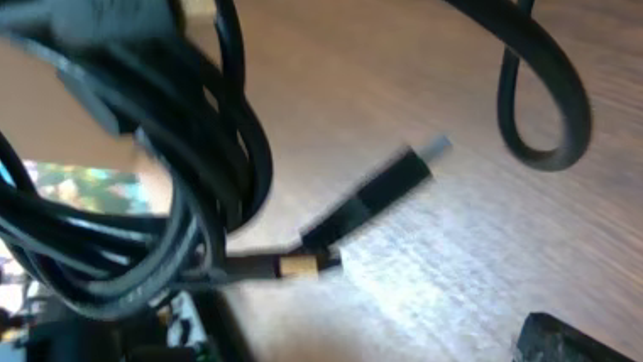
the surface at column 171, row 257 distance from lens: 13.3 cm
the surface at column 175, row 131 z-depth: 10.5 cm
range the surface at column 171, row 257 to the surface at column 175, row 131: 4.2 cm
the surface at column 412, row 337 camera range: 30.7 cm
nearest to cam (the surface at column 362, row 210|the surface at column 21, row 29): The surface at column 21, row 29
